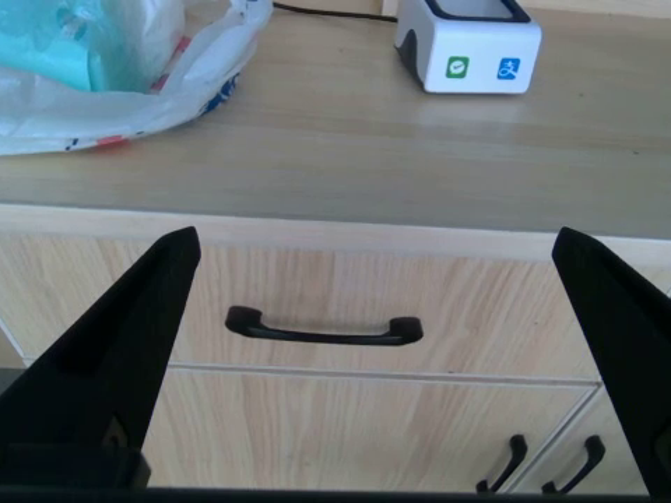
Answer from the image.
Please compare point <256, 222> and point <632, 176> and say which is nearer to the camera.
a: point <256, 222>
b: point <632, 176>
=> a: point <256, 222>
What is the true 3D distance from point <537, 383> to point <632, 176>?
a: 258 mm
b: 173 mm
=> b: 173 mm
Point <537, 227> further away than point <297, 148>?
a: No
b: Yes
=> a: No
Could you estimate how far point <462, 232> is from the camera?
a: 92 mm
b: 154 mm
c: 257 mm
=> c: 257 mm
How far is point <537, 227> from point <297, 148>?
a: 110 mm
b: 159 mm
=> b: 159 mm
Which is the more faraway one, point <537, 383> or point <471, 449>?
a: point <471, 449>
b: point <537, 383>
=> a: point <471, 449>
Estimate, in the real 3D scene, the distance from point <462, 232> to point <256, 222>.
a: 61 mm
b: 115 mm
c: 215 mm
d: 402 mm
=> b: 115 mm
